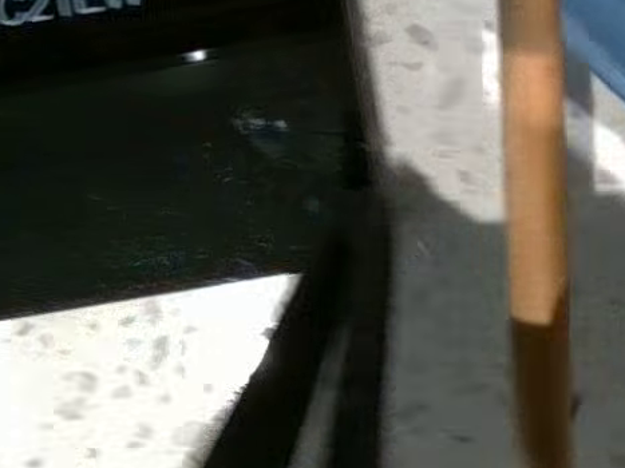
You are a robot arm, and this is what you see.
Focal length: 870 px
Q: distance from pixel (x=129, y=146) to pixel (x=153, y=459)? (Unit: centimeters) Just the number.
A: 5.2
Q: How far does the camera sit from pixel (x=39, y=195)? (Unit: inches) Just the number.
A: 5.5
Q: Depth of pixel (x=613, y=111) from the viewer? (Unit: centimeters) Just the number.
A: 13.3
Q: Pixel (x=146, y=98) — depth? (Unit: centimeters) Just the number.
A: 13.5
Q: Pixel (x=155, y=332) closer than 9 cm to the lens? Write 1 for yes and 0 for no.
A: 0
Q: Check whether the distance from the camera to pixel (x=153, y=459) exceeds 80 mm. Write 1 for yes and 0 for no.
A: 1
